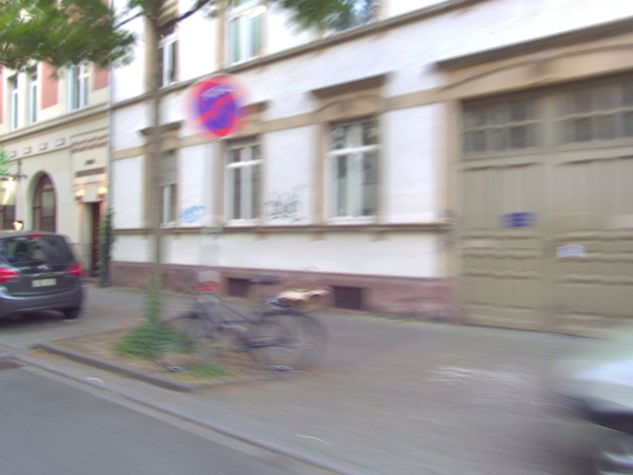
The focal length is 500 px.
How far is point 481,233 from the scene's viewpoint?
26.1ft

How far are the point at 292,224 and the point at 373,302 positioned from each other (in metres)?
2.19

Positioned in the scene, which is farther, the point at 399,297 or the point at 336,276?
the point at 336,276

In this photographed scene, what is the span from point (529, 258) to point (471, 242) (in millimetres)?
848

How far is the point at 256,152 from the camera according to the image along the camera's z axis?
11196 mm

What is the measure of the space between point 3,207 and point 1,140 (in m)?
2.51

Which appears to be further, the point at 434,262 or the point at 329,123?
the point at 329,123

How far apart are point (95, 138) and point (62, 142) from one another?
6.19 feet

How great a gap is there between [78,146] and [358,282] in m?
10.2

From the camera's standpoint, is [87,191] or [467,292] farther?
[87,191]

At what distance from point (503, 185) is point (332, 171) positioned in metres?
3.04

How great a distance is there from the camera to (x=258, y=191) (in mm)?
11051

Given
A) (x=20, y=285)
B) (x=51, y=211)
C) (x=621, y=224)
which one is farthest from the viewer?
(x=51, y=211)

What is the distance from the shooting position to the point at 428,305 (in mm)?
8189

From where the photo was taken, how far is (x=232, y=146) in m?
10.9

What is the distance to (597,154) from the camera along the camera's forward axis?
7.14 metres

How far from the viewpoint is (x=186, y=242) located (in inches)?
453

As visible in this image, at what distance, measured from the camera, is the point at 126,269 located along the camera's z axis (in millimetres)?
12810

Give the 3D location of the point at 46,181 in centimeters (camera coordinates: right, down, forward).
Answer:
(-941, -189, 1667)

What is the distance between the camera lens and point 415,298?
8.29 meters

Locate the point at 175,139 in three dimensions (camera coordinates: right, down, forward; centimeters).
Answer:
(-339, -230, 1182)

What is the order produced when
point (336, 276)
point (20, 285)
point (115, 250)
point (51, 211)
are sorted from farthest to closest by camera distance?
point (51, 211) > point (115, 250) > point (336, 276) > point (20, 285)

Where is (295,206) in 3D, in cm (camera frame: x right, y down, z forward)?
(-42, -58, 971)
